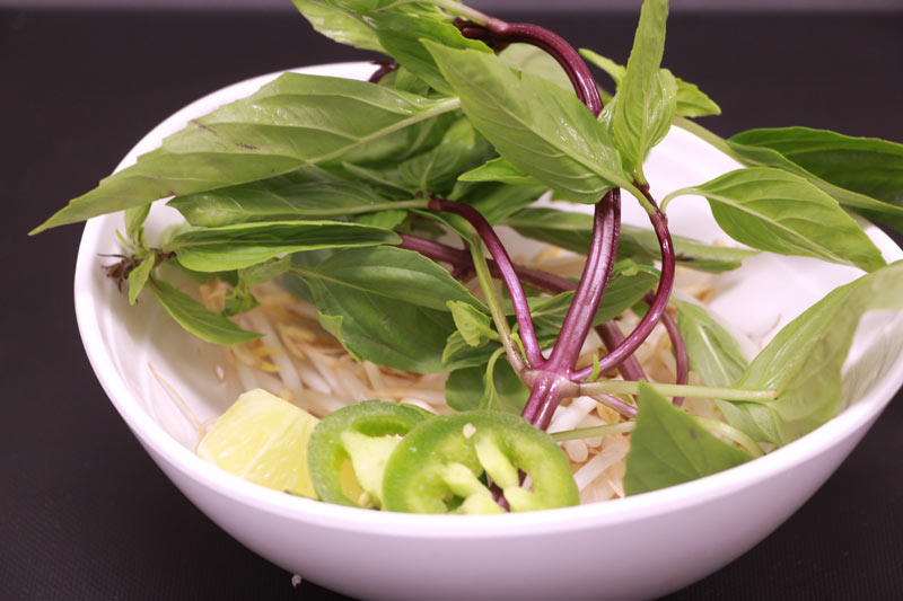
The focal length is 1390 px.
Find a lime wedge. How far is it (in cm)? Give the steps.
Pixel: (263, 442)
Edges: (217, 421), (306, 463)
Size in pixels = √((306 − 217)² + (463 − 421)²) = 98 px
Actual size ≈ 1.6 cm
Distance from the camera = focal length × actual size / size in pixels = 1390 × 1.6 / 98 = 22.7 cm
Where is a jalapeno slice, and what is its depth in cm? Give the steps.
Pixel: (471, 458)
Edges: (385, 469), (568, 465)
Size in pixels = √((568 − 385)² + (469 − 465)²) = 183 px
Actual size ≈ 2.7 cm
Distance from the camera = focal length × actual size / size in pixels = 1390 × 2.7 / 183 = 20.5 cm
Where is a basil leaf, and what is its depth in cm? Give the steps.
Pixel: (256, 141)
Edges: (33, 232), (456, 100)
Size in pixels = √((456 − 33)² + (232 − 100)²) = 443 px
Actual size ≈ 7.4 cm
Distance from the camera = focal length × actual size / size in pixels = 1390 × 7.4 / 443 = 23.2 cm
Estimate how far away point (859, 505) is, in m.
0.286
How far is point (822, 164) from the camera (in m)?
0.254
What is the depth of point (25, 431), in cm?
30.9
